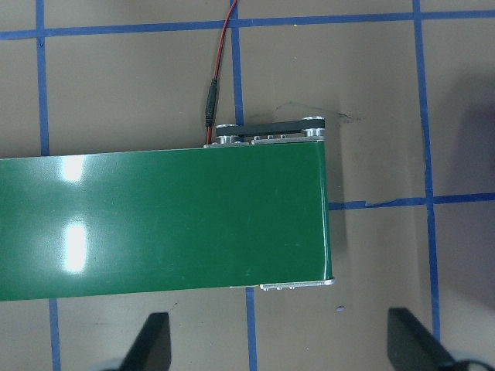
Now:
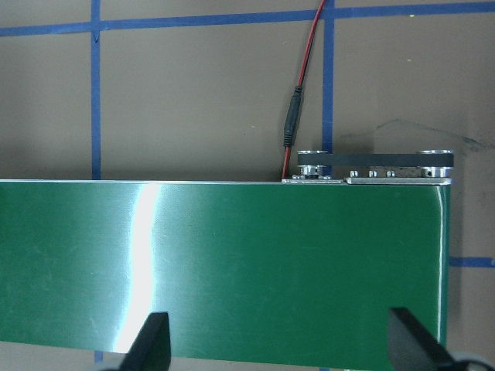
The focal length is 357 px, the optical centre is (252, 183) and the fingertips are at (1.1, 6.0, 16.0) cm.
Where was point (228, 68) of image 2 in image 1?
[157, 66]
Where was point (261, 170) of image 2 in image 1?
[189, 144]
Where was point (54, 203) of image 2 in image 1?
[6, 177]
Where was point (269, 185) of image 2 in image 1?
[193, 149]
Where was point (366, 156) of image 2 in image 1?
[265, 125]
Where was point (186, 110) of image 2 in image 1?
[124, 100]
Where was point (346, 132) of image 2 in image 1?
[254, 113]
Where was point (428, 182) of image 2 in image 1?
[308, 139]
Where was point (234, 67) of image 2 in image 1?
[162, 65]
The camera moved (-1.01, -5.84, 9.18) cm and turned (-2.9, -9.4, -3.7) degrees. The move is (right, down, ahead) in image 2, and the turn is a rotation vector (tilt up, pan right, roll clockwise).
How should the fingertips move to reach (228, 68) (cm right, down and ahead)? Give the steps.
Match in image 1: (157, 66)
Lens distortion: small
With the camera's turn undone = (157, 66) rotated by (2.9, 9.4, 3.7) degrees = (225, 45)
Shift in y = 45 - 68 = -23 px
Pixels from centre = 45 - 183 = -138 px
Depth = (focal length * move down - pixels from centre * move ahead) / shift = (357 * (-5.84) - (-138) * 9.18) / (-23) = (-2084.88 - (-1266.84)) / (-23) = -818.04 / (-23) = 35.6 cm
Right of the camera = (x - centre x) * depth / focal length = (228 - 252) * 35.6 / 357 = -2.4 cm
Down from the camera = (y - centre y) * depth / focal length = (68 - 183) * 35.6 / 357 = -11.5 cm
From the fingertips = (right, down, depth) - fingertips = (-2.4, -11.5, 35.6) - (1.1, 6.0, 16.0) = (-3.5, -17.5, 19.6) cm
Would closing now pinch that exact spot? no
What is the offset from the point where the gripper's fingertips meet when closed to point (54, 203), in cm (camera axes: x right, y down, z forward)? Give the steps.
Match in image 1: (6, 177)
Lens distortion: small
With the camera's turn undone = (6, 177) rotated by (2.9, 9.4, 3.7) degrees = (85, 148)
Shift in y = 148 - 203 = -55 px
Pixels from centre = 148 - 183 = -35 px
Depth = (focal length * move down - pixels from centre * move ahead) / shift = (357 * (-5.84) - (-35) * 9.18) / (-55) = (-2084.88 - (-321.3)) / (-55) = -1763.58 / (-55) = 32.1 cm
Right of the camera = (x - centre x) * depth / focal length = (54 - 252) * 32.1 / 357 = -17.8 cm
Down from the camera = (y - centre y) * depth / focal length = (203 - 183) * 32.1 / 357 = 1.8 cm
From the fingertips = (right, down, depth) - fingertips = (-17.8, 1.8, 32.1) - (1.1, 6.0, 16.0) = (-18.9, -4.2, 16.1) cm
Would closing now pinch that exact spot? no
